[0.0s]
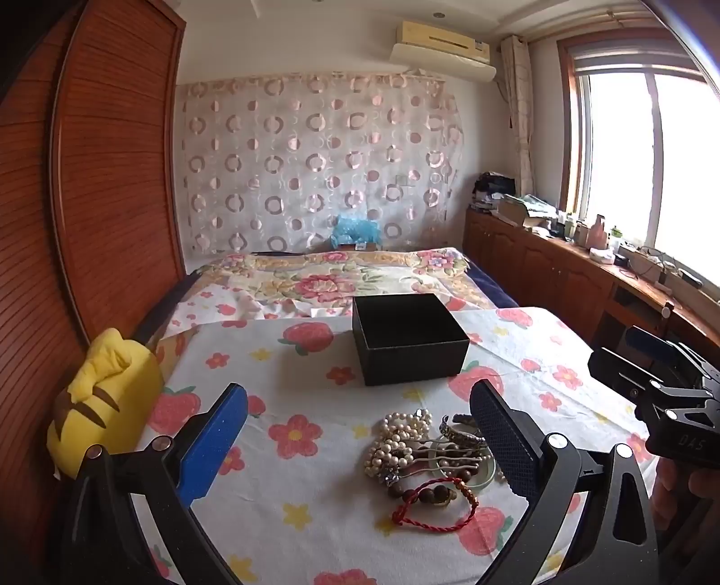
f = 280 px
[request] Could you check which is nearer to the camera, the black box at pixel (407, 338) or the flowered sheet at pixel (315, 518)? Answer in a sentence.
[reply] The flowered sheet is in front.
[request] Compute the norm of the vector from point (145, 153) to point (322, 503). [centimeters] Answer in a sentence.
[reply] The distance is about 123.7 cm.
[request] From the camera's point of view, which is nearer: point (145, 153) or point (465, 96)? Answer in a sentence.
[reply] That would be point (145, 153).
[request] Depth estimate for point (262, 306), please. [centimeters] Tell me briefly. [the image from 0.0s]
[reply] About 101.3 cm from the camera.
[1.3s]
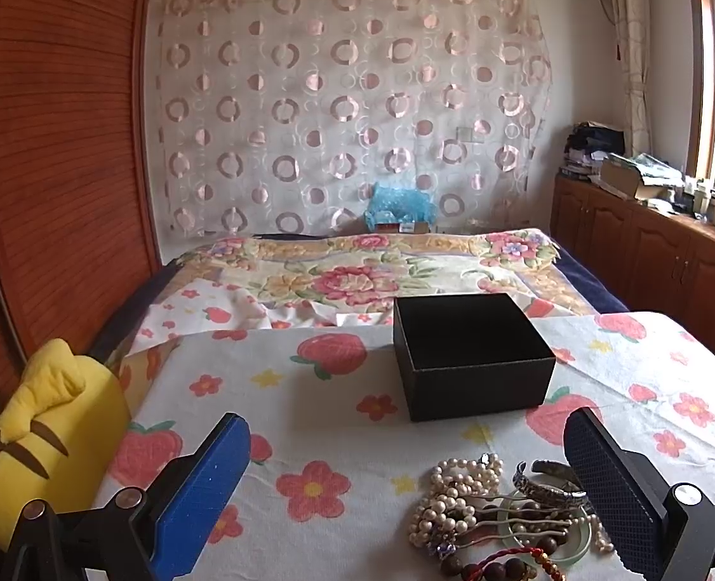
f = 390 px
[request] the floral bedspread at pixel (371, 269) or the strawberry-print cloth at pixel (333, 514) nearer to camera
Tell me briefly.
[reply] Looks like the strawberry-print cloth.
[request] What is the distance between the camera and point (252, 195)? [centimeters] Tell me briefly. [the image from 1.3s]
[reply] Estimated at 211.1 cm.
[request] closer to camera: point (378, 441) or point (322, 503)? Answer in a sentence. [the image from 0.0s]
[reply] Point (322, 503) is the nearer one.
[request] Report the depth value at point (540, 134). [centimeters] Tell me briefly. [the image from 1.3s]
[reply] Maybe 199.6 cm.
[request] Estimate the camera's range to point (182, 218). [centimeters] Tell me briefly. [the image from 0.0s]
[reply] Depth: 182.9 cm.
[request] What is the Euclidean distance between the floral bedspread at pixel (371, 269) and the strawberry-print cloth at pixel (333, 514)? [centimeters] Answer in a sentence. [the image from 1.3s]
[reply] They're about 111.2 cm apart.
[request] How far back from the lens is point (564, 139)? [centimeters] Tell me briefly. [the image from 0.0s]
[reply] 130.9 cm.
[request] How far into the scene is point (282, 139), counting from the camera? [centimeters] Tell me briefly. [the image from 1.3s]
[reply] Around 198.9 cm.
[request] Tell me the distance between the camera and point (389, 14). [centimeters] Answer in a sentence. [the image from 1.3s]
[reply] Point (389, 14) sits about 171.9 cm away.
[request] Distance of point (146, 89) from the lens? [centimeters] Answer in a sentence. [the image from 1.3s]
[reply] Point (146, 89) sits about 178.9 cm away.
